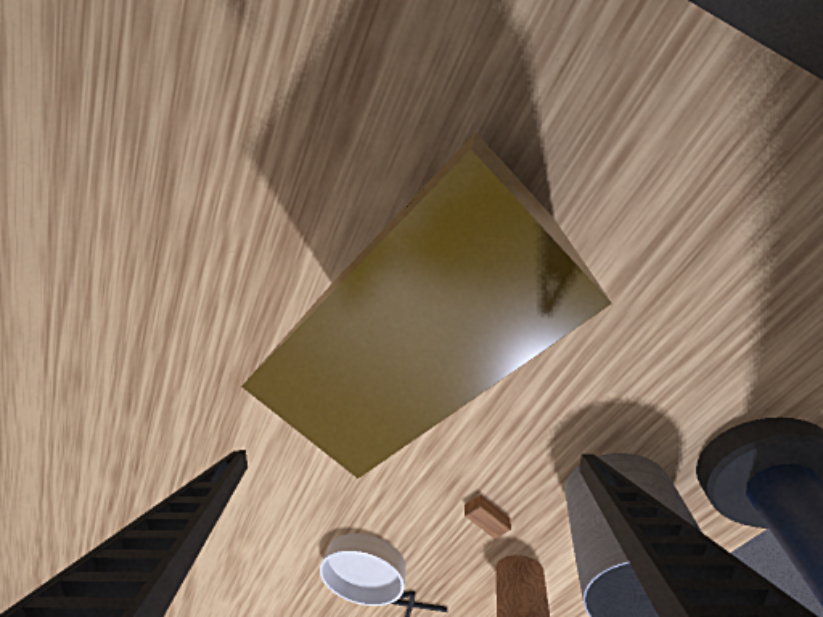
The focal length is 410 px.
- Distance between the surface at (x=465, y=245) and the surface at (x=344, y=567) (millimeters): 422
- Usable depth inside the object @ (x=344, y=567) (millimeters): 15
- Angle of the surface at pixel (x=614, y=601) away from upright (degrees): 2
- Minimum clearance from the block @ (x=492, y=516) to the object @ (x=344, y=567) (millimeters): 98
